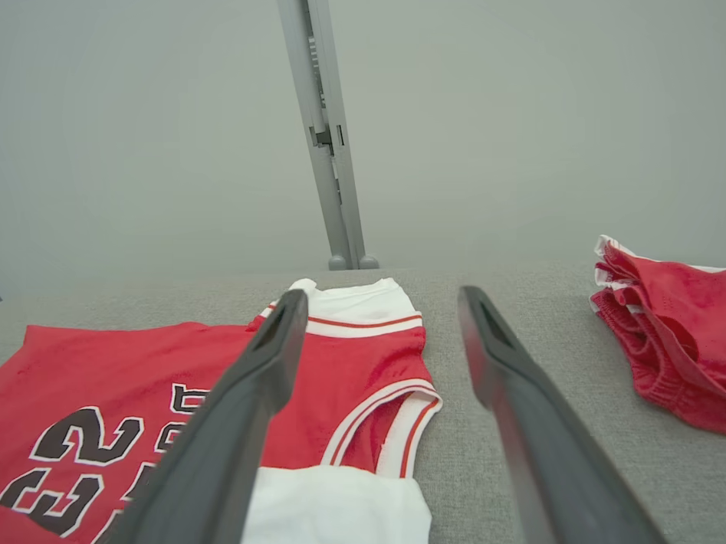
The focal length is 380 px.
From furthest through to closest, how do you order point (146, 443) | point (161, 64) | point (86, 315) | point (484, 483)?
point (161, 64)
point (86, 315)
point (146, 443)
point (484, 483)

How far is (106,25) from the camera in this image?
0.659 m

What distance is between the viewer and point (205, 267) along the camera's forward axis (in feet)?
2.909

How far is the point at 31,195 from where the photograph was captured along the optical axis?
2.843 ft

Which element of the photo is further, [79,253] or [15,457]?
[79,253]

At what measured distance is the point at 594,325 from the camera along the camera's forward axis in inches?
12.57

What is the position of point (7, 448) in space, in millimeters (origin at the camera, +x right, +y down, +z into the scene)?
(-274, 136, 281)

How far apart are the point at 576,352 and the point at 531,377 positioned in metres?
0.257

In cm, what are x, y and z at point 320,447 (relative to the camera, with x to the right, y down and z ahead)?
(-2.8, 11.4, 24.5)

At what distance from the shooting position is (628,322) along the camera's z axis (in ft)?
0.932

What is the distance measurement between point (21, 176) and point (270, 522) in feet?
3.400

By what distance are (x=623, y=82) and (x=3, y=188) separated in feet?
4.233

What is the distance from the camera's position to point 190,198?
2.642 ft

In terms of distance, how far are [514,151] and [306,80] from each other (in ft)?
1.245

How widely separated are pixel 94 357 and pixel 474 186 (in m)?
0.610

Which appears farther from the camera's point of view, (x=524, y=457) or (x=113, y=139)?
(x=113, y=139)

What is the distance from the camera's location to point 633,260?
0.276 meters

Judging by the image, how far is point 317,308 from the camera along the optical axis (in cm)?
36.4

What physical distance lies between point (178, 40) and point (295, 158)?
0.925 feet

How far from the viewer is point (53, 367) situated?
36.2 cm

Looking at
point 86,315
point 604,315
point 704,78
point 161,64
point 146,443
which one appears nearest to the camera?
point 146,443

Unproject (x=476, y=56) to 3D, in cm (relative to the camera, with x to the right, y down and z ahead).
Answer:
(17.7, -33.7, 58.0)

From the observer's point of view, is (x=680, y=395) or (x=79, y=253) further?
(x=79, y=253)
